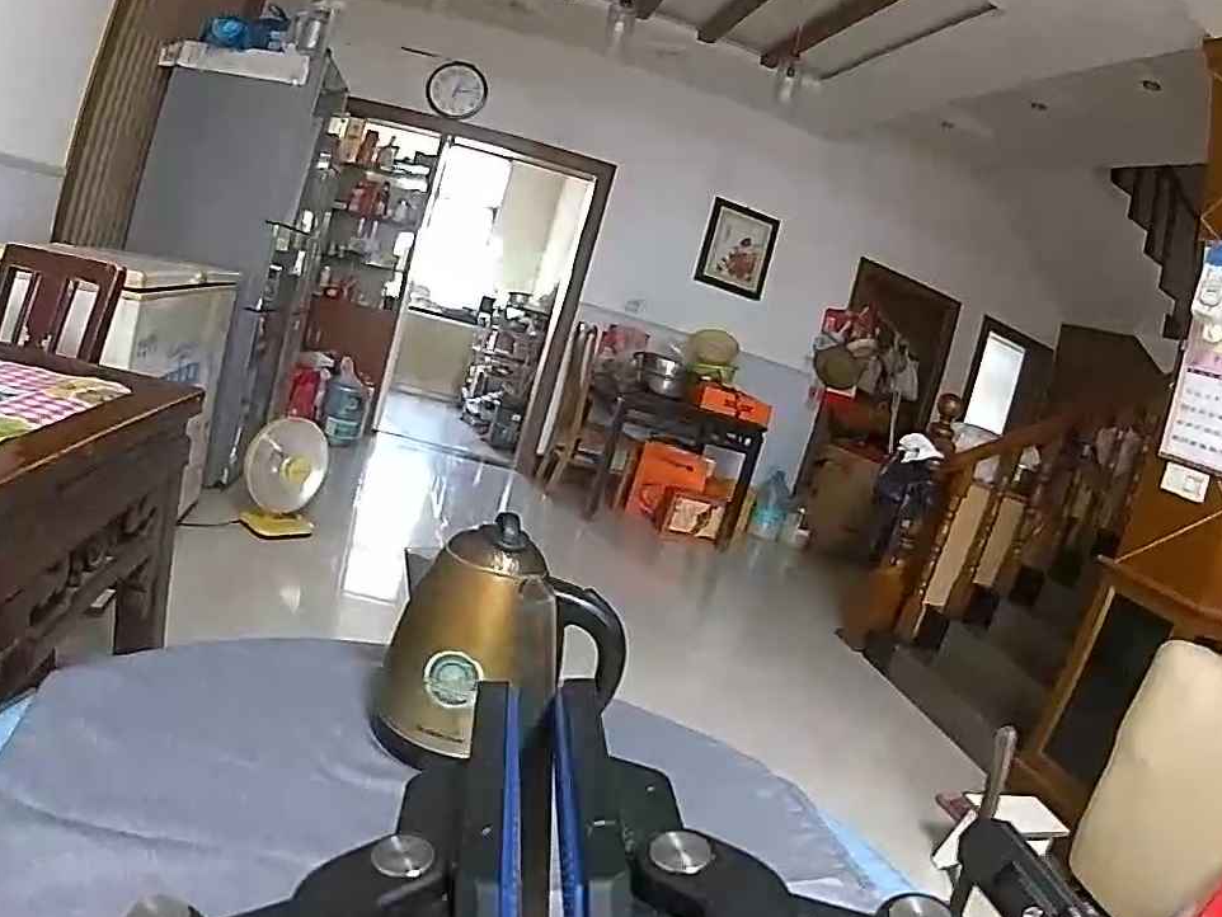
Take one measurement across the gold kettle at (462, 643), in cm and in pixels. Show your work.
Actual size ≈ 21.0 cm
Edge pixels: (378, 676), (593, 592)
Size in pixels = √((593 - 378)² + (676 - 592)²) = 231 px
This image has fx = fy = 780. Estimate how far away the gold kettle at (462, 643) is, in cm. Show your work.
Distance from the camera = focal length × actual size / size in pixels = 780 × 21.0 / 231 = 70.9 cm
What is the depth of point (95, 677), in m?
0.63
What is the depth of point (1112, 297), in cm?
436.3
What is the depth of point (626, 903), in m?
0.07
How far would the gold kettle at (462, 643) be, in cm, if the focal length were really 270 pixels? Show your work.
Distance from the camera = focal length × actual size / size in pixels = 270 × 21.0 / 231 = 24.5 cm
